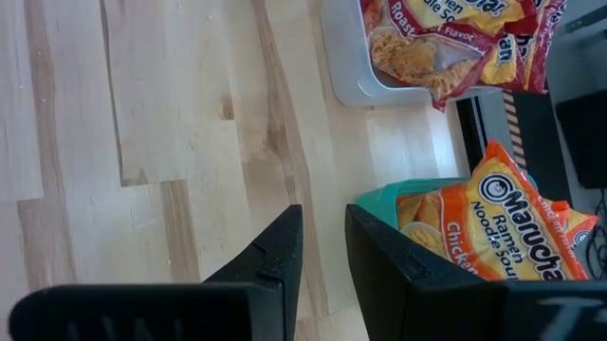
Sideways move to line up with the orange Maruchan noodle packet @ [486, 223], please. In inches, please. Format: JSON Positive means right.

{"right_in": 5.1}

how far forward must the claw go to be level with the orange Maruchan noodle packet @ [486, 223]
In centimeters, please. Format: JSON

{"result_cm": 10.8}

